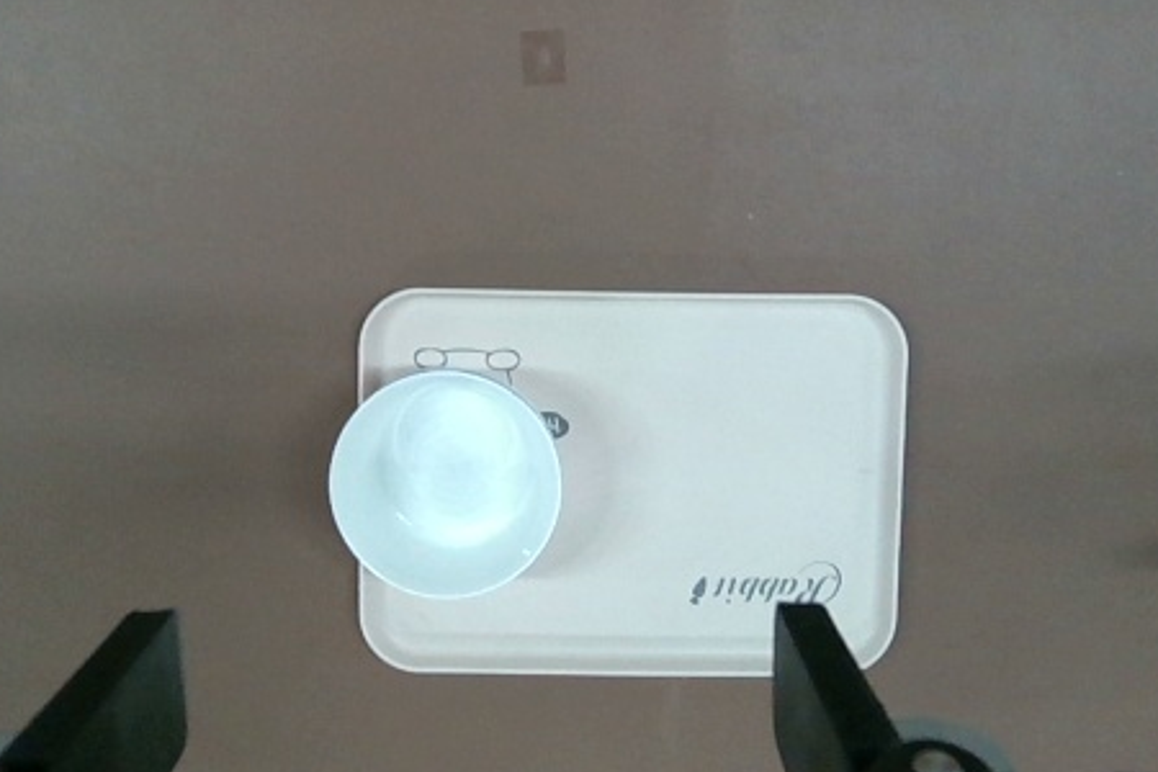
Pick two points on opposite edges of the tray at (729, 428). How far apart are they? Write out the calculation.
Actual size ≈ 21.8 cm
Edges: (627, 673), (634, 295)
Apparent size = √((634 − 627)² + (673 − 295)²) = 378 px
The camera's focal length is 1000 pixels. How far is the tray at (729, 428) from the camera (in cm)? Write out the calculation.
Depth = focal length × actual size / apparent size = 1000 × 21.8 / 378 = 57.7 cm
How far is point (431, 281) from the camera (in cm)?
56.0
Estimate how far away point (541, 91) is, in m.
0.553
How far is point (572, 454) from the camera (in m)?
0.565
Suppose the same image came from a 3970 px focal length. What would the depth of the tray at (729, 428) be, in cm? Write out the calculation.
Depth = focal length × actual size / apparent size = 3970 × 21.8 / 378 = 229.0 cm
